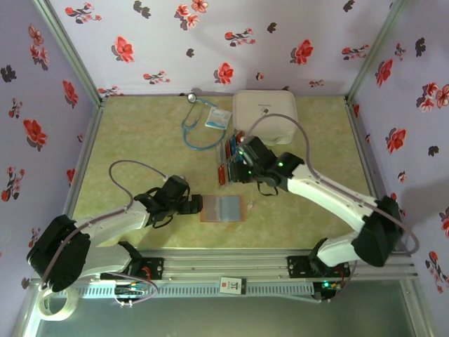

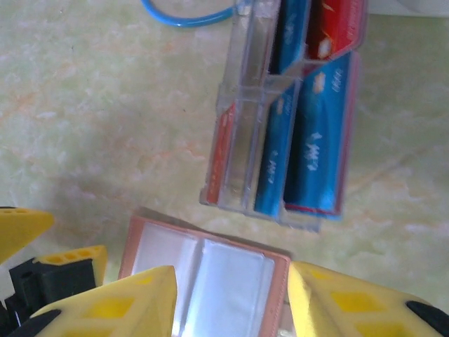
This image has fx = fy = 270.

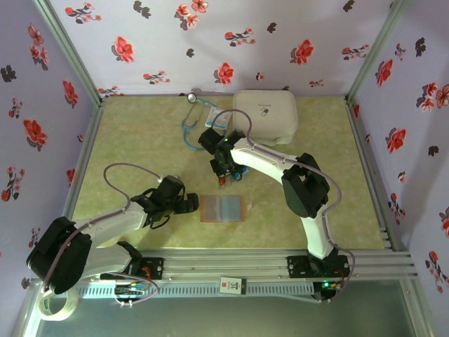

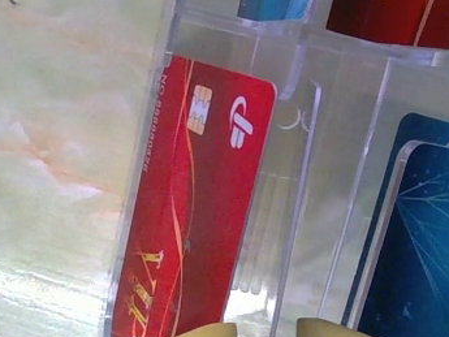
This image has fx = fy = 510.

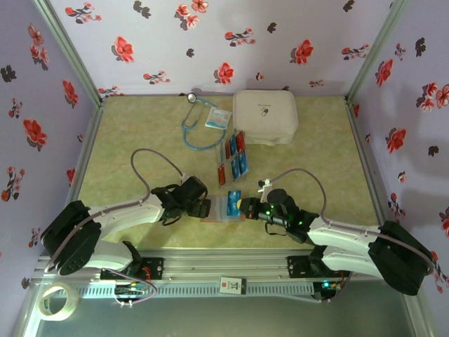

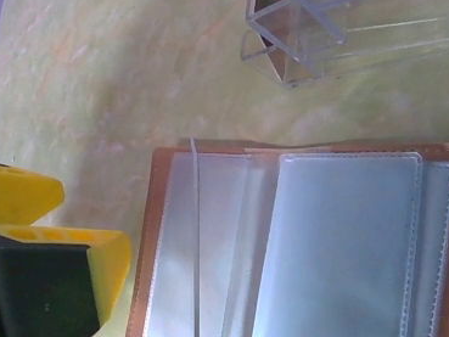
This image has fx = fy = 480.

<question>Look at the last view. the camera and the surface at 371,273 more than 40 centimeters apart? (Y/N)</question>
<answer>N</answer>
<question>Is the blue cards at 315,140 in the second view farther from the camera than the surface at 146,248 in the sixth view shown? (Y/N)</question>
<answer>N</answer>
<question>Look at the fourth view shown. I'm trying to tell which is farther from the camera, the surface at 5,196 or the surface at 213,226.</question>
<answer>The surface at 5,196</answer>
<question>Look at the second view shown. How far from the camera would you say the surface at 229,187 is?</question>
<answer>26.4 centimeters</answer>
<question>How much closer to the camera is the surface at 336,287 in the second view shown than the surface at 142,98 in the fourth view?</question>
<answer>7.3 centimeters</answer>
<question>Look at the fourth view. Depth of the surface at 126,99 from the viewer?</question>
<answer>14.4 centimeters</answer>
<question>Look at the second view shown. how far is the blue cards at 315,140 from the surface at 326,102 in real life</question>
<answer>2.2 centimeters</answer>
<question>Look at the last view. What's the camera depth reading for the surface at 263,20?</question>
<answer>14.7 centimeters</answer>
